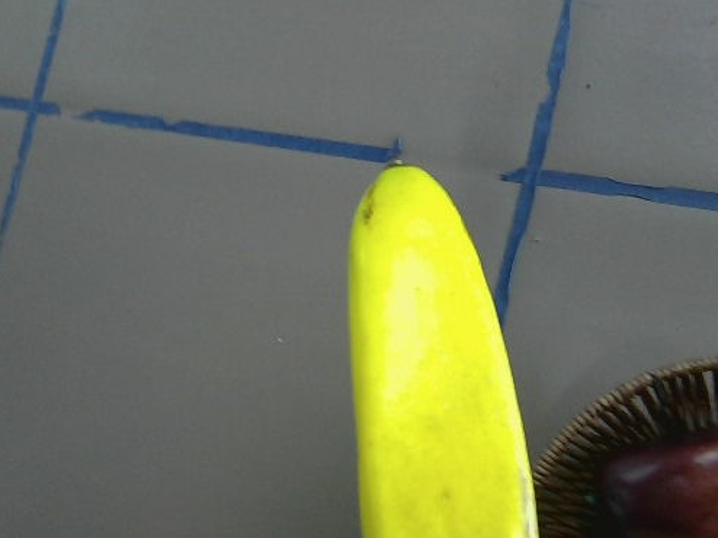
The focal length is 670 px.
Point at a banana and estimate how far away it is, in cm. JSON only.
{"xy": [449, 537], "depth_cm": 13.5}
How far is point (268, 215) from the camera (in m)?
0.457
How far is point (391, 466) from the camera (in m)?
0.140
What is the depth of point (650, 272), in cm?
37.8
